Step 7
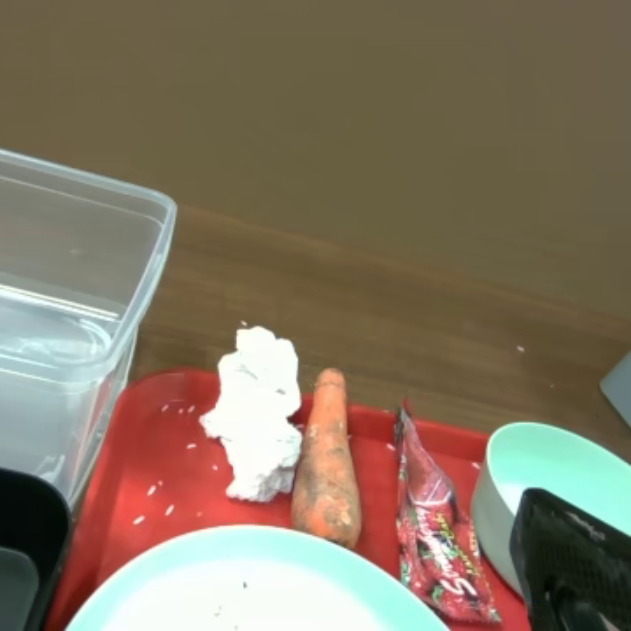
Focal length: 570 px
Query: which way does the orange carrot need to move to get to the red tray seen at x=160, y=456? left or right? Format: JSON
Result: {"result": "left"}
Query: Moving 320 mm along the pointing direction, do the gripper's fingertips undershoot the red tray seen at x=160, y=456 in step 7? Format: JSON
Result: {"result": false}
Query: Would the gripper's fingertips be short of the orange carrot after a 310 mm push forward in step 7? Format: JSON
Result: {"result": false}
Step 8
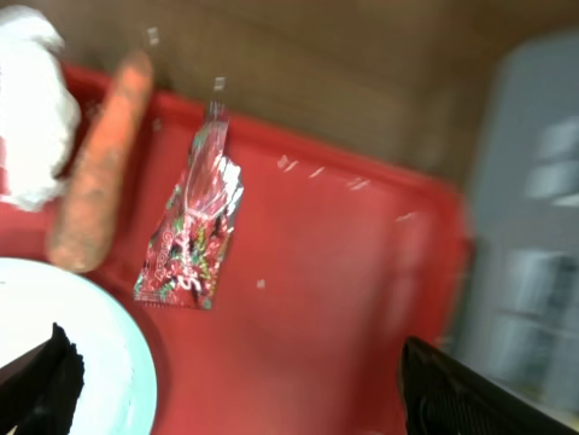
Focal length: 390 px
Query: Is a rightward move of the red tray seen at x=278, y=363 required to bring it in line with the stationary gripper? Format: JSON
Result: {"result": false}
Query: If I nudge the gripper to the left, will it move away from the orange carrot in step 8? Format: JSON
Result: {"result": false}
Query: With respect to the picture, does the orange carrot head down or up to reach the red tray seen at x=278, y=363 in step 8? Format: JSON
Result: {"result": "down"}
